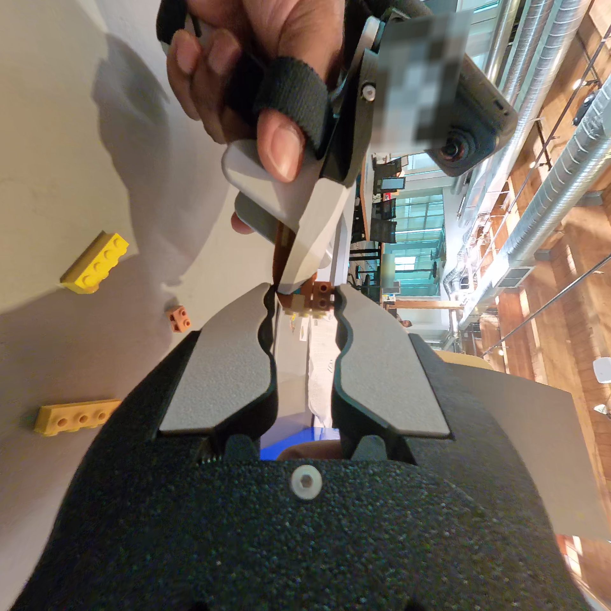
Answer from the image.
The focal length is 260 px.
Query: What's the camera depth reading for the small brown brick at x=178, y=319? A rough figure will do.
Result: around 17 cm
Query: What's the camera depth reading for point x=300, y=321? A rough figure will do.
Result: around 41 cm
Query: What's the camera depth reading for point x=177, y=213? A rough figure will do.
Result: around 18 cm
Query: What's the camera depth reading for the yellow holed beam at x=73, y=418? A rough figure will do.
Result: around 11 cm
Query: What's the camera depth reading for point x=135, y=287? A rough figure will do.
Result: around 15 cm
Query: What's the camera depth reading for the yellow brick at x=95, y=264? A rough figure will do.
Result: around 12 cm
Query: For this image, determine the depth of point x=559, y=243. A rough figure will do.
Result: around 375 cm
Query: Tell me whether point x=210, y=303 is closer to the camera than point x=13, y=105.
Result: no
